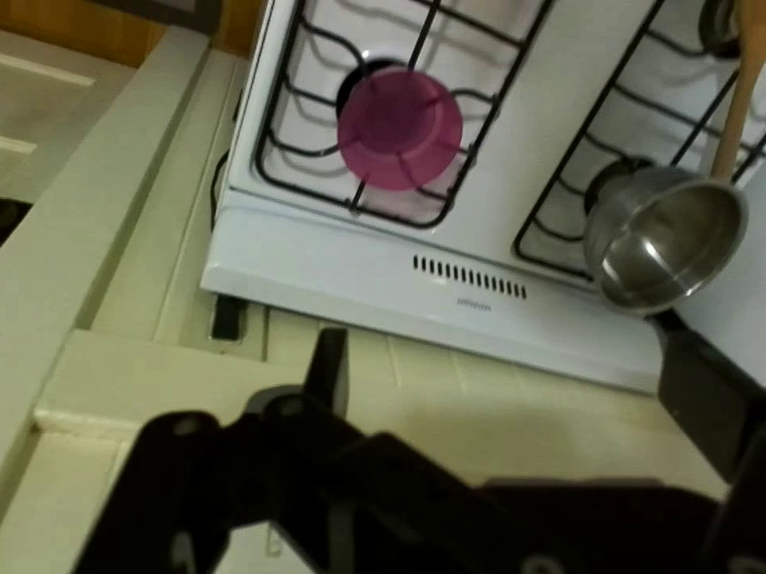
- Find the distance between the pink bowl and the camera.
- 22.1 inches
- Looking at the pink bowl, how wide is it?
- 4.6 inches
